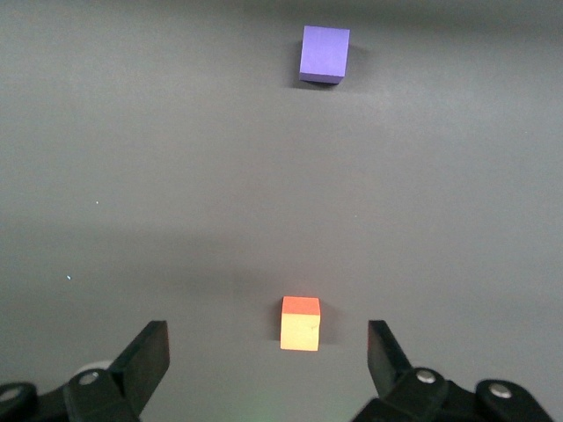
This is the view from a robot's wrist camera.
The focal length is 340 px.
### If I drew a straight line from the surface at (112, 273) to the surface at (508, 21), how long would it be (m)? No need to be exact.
~0.74 m.

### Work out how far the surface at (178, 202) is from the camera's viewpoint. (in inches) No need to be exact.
~22 in.

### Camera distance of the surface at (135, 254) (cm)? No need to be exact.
~58 cm.

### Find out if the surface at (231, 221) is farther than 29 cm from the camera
Yes.

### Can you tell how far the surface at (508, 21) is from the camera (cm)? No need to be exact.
~49 cm.

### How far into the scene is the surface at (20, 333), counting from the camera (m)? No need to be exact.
~0.62 m.

